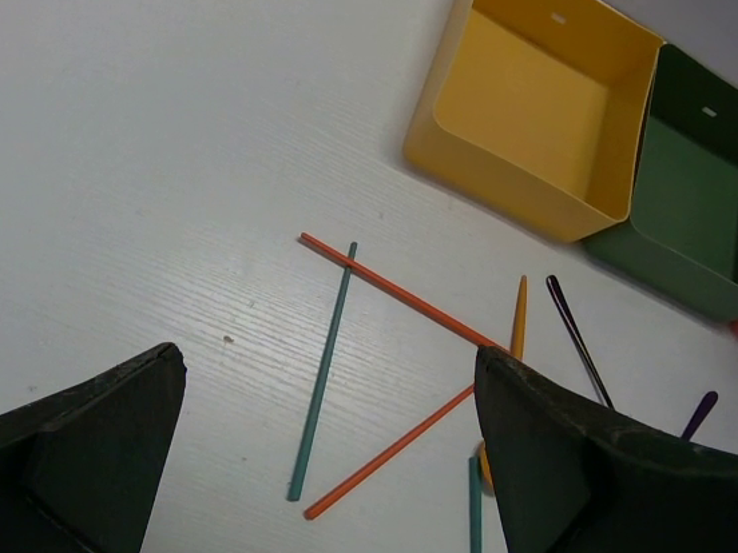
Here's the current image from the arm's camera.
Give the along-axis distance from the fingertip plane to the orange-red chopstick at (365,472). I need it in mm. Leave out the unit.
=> 53
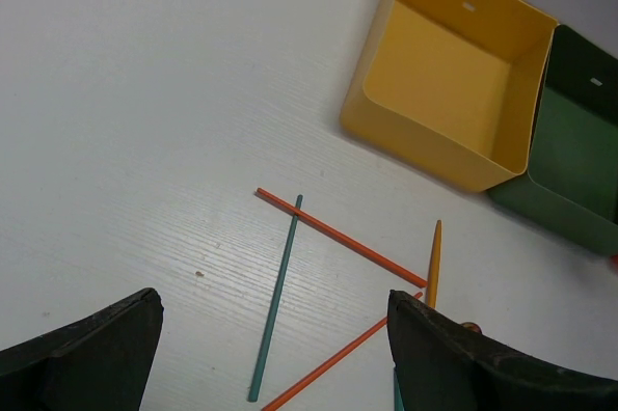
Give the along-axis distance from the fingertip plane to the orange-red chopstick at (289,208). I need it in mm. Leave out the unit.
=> 187
